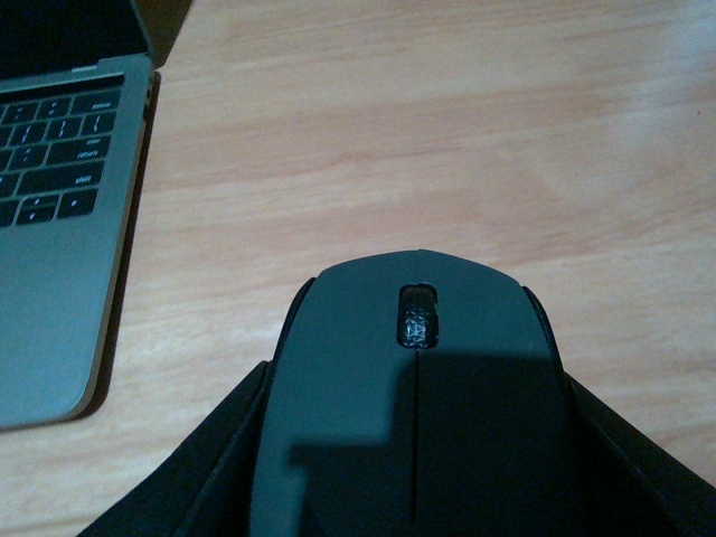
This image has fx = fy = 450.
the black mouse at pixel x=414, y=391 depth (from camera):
80 millimetres
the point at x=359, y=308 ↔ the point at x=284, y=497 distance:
39 millimetres
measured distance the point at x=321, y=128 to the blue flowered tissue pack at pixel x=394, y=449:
can't see any blue flowered tissue pack
